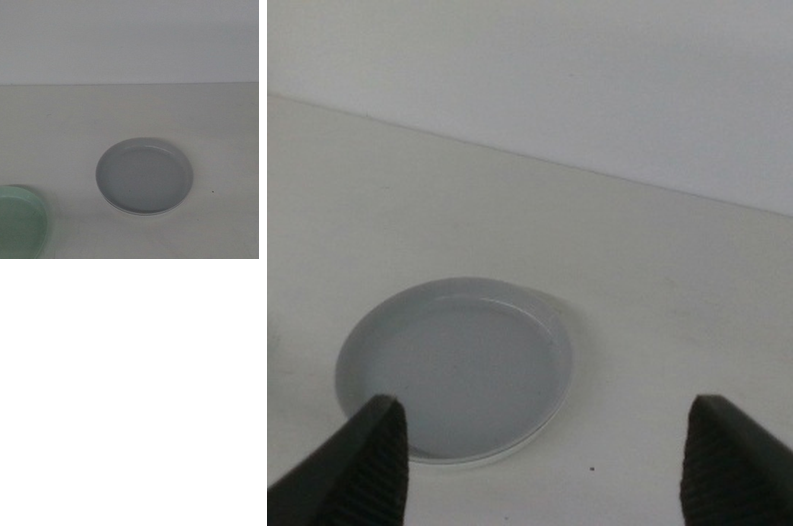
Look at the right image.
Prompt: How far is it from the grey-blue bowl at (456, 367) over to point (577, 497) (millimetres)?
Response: Around 140 millimetres, point to point.

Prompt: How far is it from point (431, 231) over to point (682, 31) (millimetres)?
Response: Around 298 millimetres, point to point.

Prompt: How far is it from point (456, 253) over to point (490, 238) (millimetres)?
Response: Around 38 millimetres, point to point.

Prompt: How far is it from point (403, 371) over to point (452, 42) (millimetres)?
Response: Around 380 millimetres, point to point.

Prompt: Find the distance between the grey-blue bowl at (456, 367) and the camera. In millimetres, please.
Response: Estimated at 527 millimetres.

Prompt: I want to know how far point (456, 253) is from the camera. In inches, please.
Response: 24.7 inches or so.

